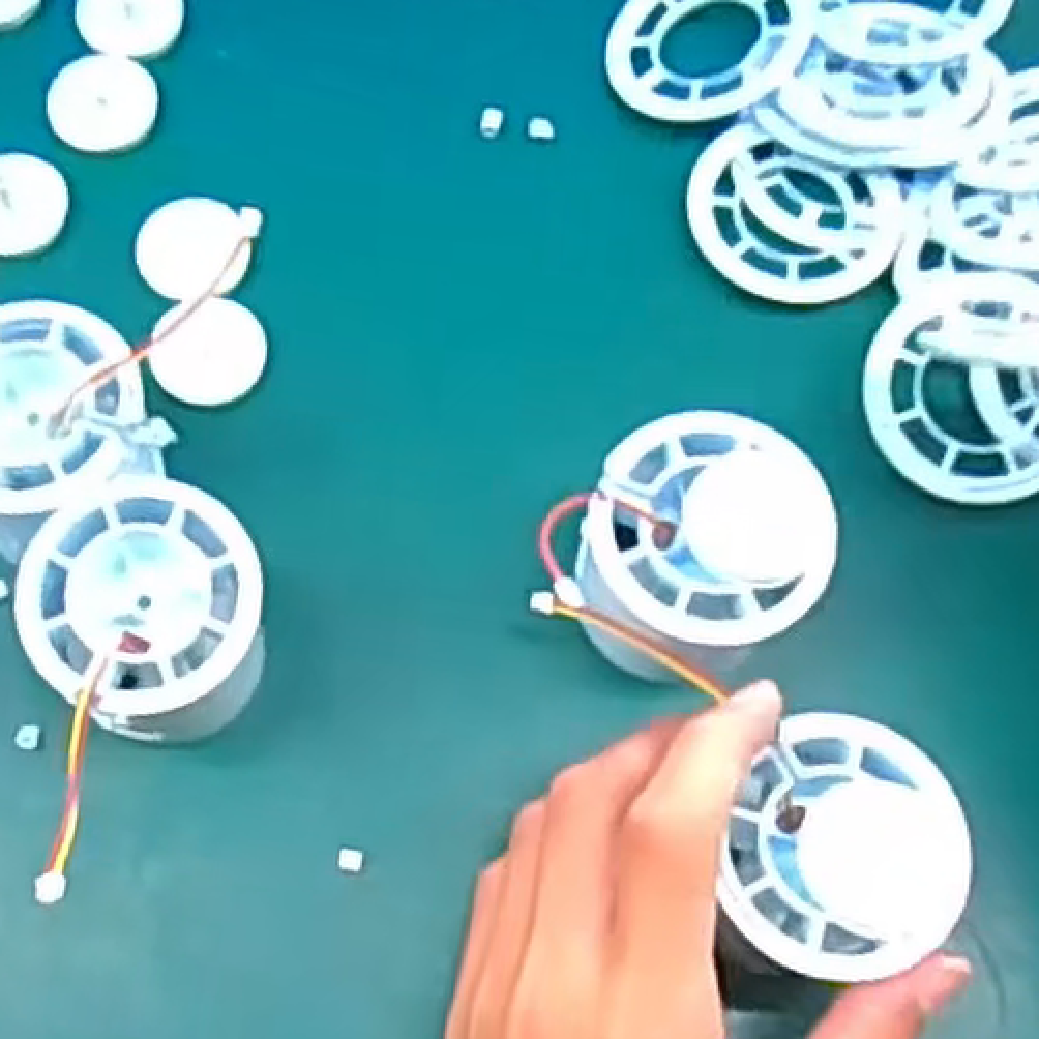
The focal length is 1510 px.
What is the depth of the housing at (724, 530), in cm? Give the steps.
Endpoints: (601, 466), (825, 595)
Actual span ~ 6.3 cm
Span in pixels = sqrt((825 - 601)**2 + (595 - 466)**2) = 258 px
Depth = focal length * actual span / span in pixels = 1510 * 6.3 / 258 = 36.9 cm
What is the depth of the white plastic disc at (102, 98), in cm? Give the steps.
Endpoints: (45, 104), (160, 104)
Actual span ~ 3.4 cm
Span in pixels = 160 - 45 = 115 px
Depth = focal length * actual span / span in pixels = 1510 * 3.4 / 115 = 44.6 cm
